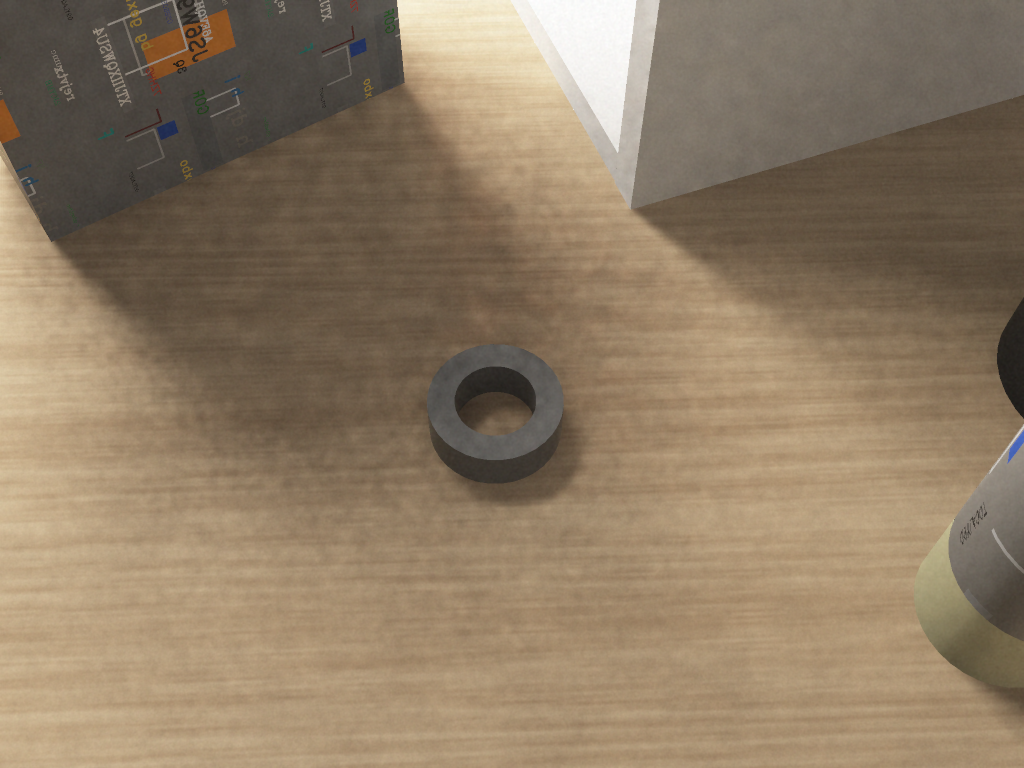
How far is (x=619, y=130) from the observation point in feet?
1.748

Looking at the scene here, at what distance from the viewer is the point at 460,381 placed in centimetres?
45.6

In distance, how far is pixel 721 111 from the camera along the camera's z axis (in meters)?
0.498

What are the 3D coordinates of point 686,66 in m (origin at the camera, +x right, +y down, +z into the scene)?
(0.070, -0.128, 0.467)

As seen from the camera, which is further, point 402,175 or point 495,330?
point 402,175

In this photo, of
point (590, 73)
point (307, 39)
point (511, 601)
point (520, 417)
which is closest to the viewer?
point (511, 601)

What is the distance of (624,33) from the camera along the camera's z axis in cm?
56.9

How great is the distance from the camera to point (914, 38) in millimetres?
506

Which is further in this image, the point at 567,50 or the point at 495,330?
the point at 567,50

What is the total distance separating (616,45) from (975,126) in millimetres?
179

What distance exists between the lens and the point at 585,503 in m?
0.449

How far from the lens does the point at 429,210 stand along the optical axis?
52.9 cm

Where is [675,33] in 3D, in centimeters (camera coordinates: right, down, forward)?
(6.4, -13.6, 44.9)

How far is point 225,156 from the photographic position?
1.771 feet

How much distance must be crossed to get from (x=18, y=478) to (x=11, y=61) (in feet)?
0.527

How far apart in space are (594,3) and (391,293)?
0.195m

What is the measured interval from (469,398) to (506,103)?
0.173 m

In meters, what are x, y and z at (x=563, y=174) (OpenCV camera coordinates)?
(0.024, -0.098, 0.542)

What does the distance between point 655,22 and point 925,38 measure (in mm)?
144

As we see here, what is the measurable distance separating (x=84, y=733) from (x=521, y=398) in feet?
0.669

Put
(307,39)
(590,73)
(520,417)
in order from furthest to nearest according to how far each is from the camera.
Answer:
1. (590,73)
2. (307,39)
3. (520,417)

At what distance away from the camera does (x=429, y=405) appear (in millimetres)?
450
